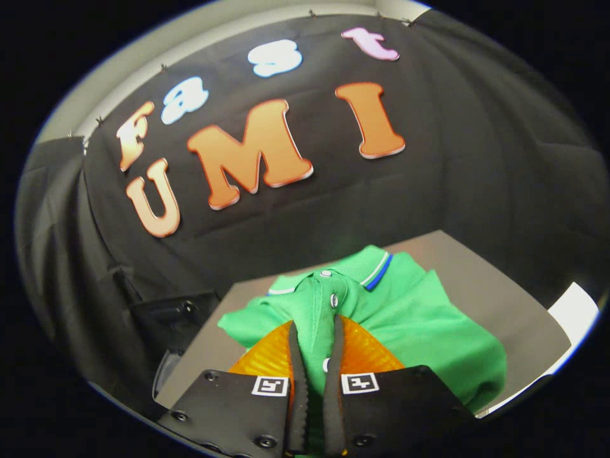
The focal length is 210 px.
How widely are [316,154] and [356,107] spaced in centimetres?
25.3

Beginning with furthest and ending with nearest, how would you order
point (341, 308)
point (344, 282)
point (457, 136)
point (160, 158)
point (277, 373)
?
point (160, 158), point (457, 136), point (344, 282), point (341, 308), point (277, 373)

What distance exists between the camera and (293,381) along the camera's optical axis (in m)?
0.064

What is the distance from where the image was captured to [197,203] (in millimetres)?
714

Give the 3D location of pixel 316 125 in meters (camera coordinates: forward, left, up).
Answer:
(0.604, -0.032, 0.398)

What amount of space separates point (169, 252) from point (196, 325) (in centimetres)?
56.6

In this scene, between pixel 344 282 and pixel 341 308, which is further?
pixel 344 282

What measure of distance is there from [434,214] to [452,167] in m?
0.234

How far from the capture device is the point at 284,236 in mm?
747

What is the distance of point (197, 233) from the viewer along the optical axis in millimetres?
759

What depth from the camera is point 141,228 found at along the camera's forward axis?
76.7 centimetres

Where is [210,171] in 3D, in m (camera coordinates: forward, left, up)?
(0.670, 0.352, 0.243)

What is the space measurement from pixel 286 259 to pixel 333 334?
679mm

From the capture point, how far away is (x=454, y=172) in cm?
60.7

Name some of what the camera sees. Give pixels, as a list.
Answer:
- grey table (475, 274)
- green polo shirt (412, 317)

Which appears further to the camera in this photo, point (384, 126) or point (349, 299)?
point (384, 126)

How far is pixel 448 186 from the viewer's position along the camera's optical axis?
2.073 ft

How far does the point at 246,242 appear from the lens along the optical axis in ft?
2.505
